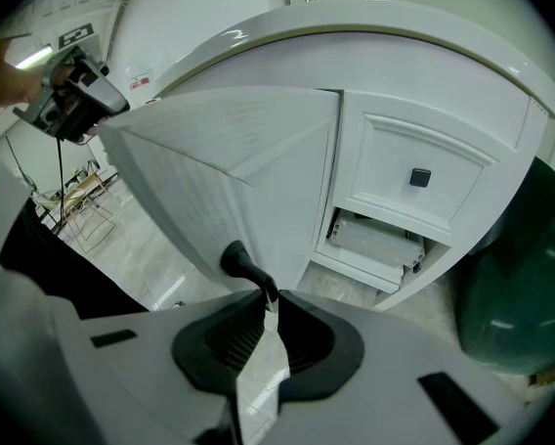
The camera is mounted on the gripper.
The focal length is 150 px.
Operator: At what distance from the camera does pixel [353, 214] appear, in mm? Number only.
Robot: 369
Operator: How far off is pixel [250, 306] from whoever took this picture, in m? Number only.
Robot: 0.086
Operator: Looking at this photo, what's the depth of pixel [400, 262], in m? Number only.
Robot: 0.343
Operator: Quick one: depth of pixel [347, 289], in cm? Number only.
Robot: 58.9
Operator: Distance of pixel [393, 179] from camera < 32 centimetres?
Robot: yes
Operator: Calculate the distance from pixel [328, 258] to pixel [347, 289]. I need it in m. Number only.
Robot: 0.249
